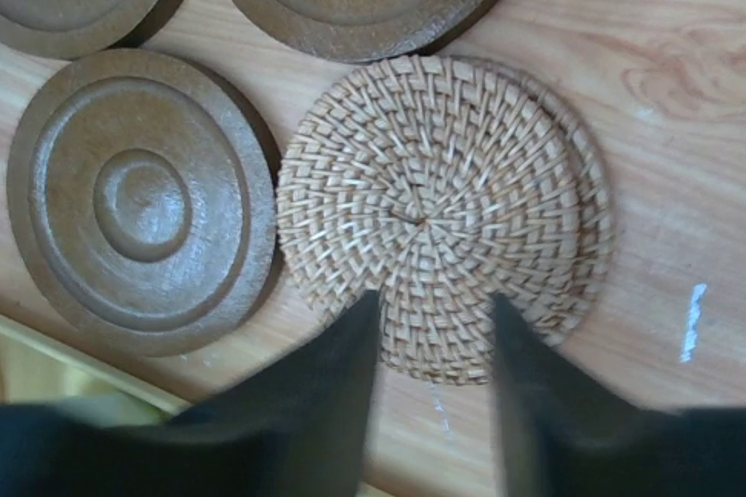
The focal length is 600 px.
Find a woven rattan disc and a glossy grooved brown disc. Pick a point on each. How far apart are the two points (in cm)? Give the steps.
Woven rattan disc: at (425, 190), depth ≈ 19.2 cm
Glossy grooved brown disc: at (143, 187), depth ≈ 21.5 cm
Gap in the image plane ≈ 10.4 cm
Depth gap = 21.5 - 19.2 = 2.3 cm
Straight-line distance = sqrt(gap in the image plane^2 + depth gap^2) = sqrt(10.4^2 + 2.3^2) = 10.7 cm
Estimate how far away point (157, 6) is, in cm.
20.0
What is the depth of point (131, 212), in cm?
21.9
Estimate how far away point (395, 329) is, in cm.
20.1
